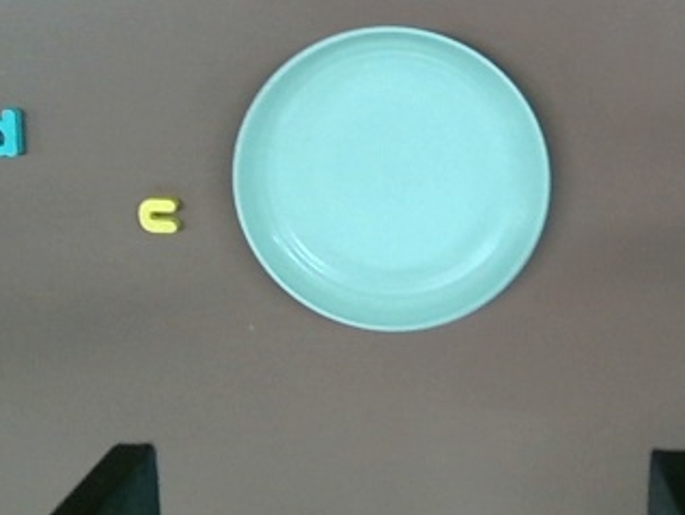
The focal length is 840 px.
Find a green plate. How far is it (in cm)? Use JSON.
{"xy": [390, 177], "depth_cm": 54.6}
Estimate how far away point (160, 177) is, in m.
0.55
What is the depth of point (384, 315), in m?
0.56
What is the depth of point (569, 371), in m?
0.59
